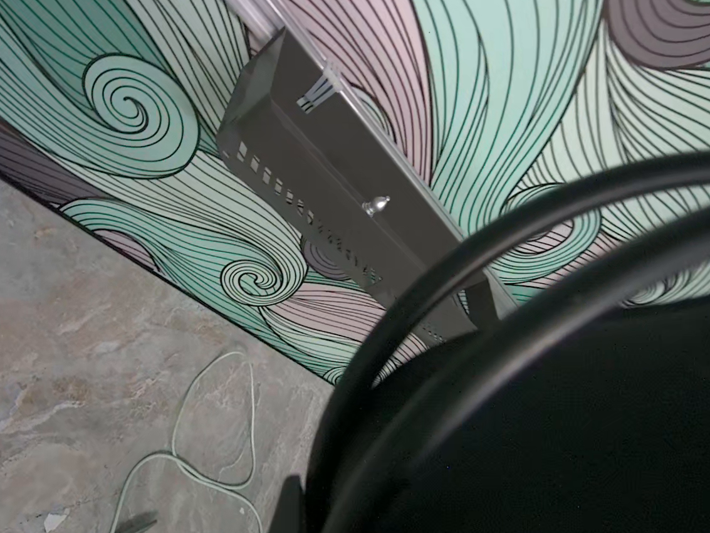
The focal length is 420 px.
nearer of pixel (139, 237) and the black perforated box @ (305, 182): the black perforated box @ (305, 182)
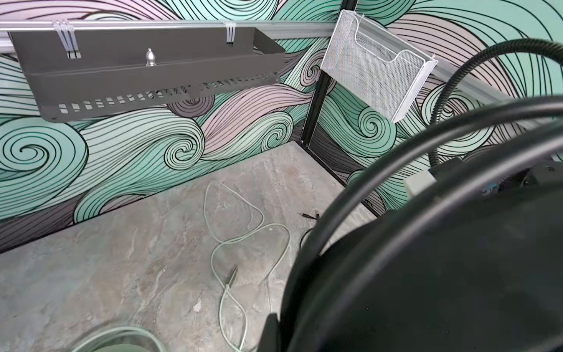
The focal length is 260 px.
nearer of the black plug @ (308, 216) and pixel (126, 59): pixel (126, 59)
